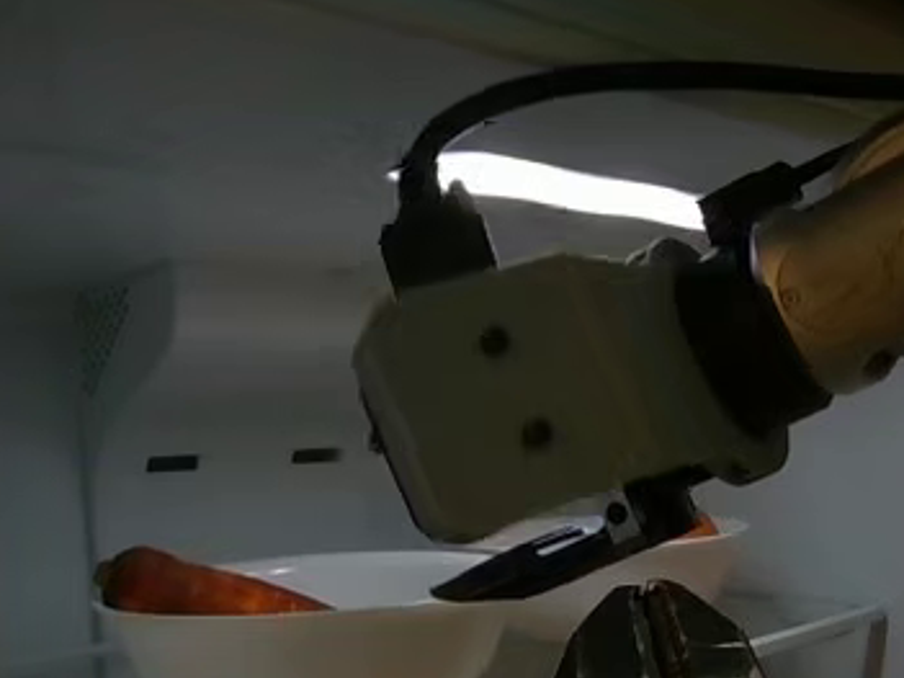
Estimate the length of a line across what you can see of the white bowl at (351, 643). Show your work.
Physical size ≈ 12.4 cm
Endpoints: (135, 671), (503, 625)
Size in pixels = √((503 − 135)² + (671 − 625)²) = 371 px
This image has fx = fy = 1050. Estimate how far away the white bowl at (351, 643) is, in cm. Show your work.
Depth = focal length × physical size ÷ size in pixels = 1050 × 12.4 ÷ 371 = 35.1 cm
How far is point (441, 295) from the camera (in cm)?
20.9
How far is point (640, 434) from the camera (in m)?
0.221
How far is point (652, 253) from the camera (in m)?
0.237
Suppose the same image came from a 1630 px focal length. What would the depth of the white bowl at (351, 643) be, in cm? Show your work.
Depth = focal length × physical size ÷ size in pixels = 1630 × 12.4 ÷ 371 = 54.5 cm
